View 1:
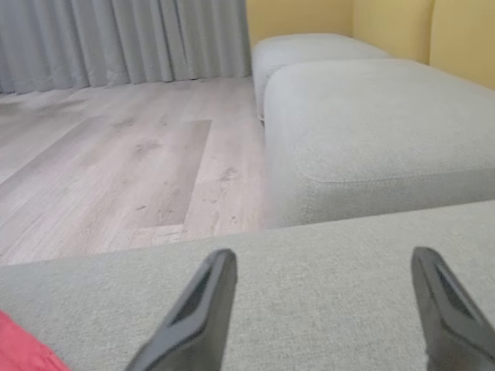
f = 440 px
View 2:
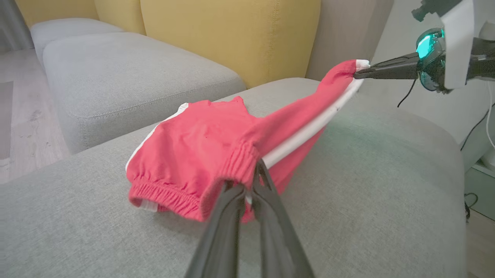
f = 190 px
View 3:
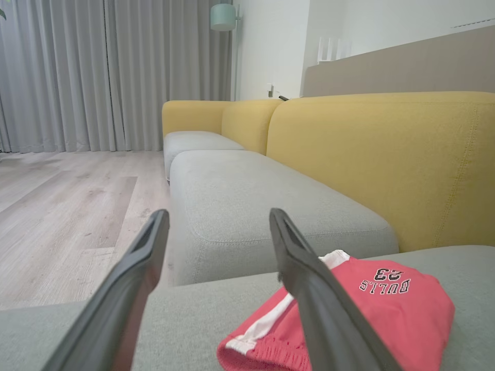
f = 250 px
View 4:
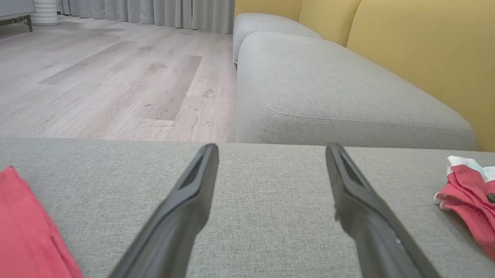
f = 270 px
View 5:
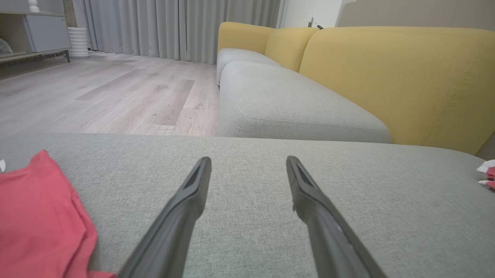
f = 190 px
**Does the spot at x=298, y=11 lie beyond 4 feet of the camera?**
yes

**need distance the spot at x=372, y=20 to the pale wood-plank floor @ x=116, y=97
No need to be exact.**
approx. 6 feet

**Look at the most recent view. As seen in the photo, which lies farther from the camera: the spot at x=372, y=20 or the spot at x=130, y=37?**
the spot at x=130, y=37

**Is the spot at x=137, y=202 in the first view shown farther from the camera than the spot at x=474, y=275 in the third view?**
yes

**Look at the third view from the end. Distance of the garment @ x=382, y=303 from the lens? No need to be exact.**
approx. 1 foot

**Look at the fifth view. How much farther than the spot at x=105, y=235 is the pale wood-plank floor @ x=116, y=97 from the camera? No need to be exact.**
approx. 4 feet

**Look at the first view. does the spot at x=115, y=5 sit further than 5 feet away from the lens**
yes

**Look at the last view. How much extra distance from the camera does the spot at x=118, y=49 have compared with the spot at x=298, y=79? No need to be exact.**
approx. 6 feet

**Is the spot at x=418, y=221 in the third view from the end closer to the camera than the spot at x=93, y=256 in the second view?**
no

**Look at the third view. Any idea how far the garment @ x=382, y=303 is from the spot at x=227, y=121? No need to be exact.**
approx. 7 feet

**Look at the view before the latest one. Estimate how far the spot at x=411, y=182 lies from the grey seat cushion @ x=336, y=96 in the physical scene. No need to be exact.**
approx. 1 foot

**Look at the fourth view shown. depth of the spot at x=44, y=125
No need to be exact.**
approx. 3 feet

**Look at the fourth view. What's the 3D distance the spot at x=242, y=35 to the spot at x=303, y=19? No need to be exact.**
approx. 3 feet

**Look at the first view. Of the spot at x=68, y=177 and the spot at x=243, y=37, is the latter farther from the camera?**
yes

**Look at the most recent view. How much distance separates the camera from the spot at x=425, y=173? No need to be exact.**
approx. 1 foot

